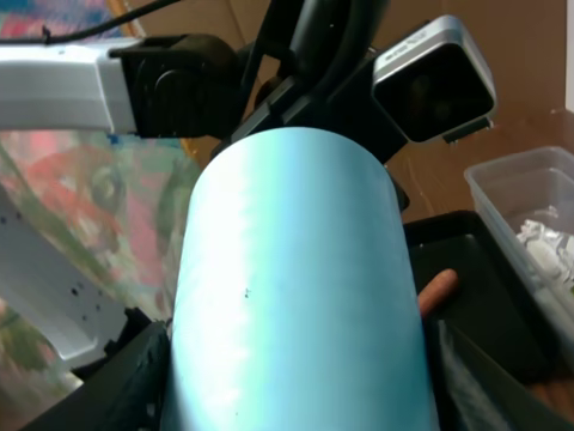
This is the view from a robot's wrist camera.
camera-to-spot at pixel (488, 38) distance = 75.3 centimeters
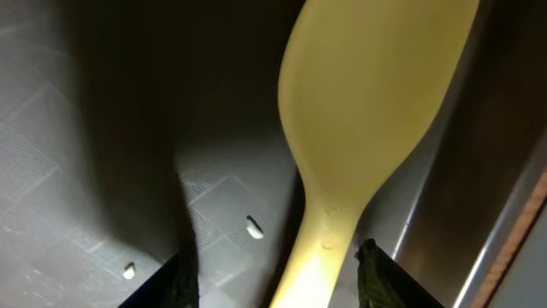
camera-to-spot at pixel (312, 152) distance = 7.7 centimeters
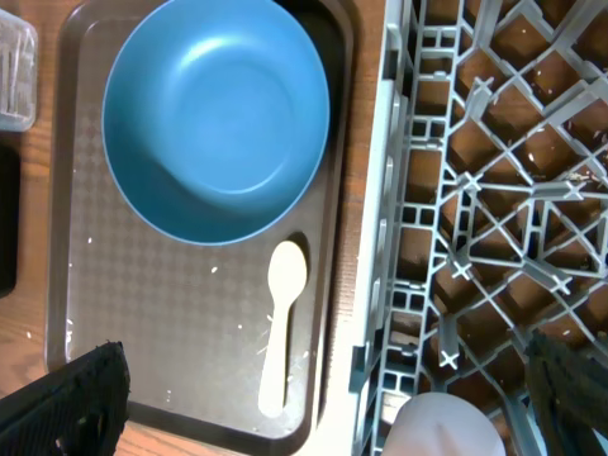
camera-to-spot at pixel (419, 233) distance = 32.1 centimeters
